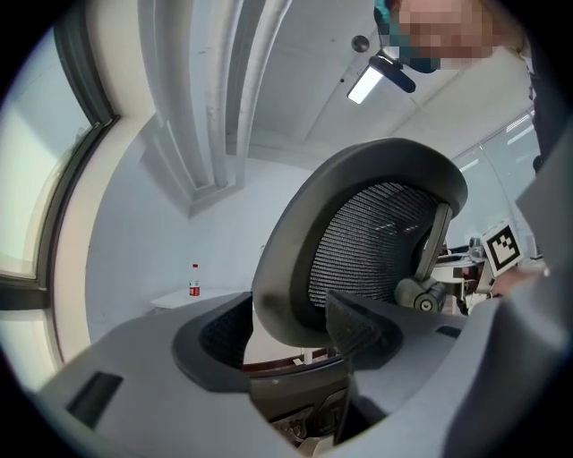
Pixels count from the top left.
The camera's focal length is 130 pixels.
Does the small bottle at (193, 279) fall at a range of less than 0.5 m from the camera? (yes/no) no
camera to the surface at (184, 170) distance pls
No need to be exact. 0.98 m
